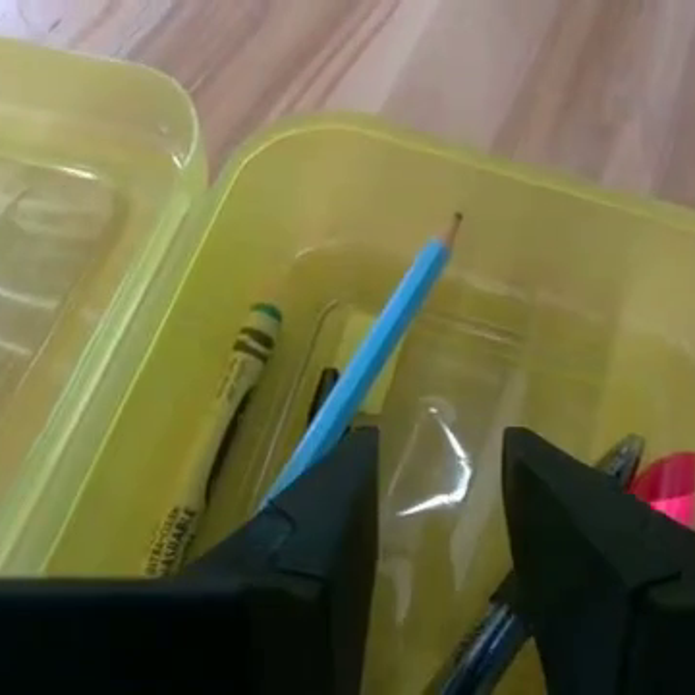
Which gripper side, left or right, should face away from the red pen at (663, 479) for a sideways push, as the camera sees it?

left

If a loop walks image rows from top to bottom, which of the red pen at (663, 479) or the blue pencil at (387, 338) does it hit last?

the red pen

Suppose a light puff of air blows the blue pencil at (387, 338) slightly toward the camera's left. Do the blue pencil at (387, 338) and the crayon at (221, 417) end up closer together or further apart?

closer together

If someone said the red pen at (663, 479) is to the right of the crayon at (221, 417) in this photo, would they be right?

yes

